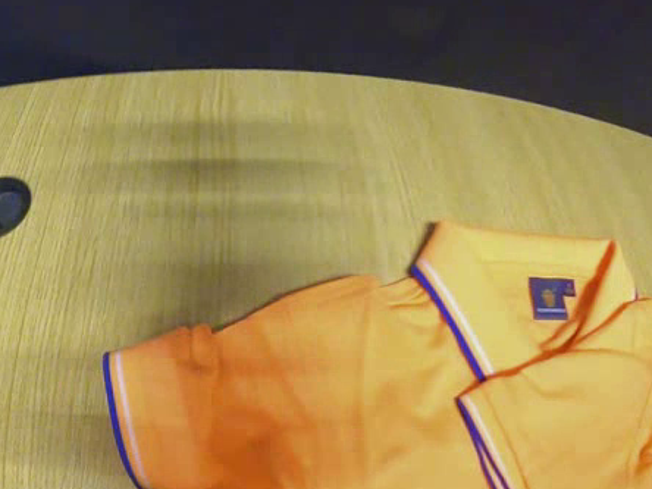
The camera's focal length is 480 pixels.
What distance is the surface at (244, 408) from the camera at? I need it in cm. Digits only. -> 20.6
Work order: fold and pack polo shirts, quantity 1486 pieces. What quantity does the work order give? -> 1486 pieces
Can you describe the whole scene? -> An orange collared shirt with purple and white trim lies on a pale wood-grain table with a curved edge. Part of a round black object or fitting shows at the left side, and the area beyond the table is dark. Soft shadows fall across the tabletop.
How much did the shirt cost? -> The photo can't tell me that.
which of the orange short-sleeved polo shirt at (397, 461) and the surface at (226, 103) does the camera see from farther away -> surface at (226, 103)
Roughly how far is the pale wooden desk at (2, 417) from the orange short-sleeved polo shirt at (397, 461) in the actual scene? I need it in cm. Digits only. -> 21.8
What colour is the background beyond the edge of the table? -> Very dark, almost black.
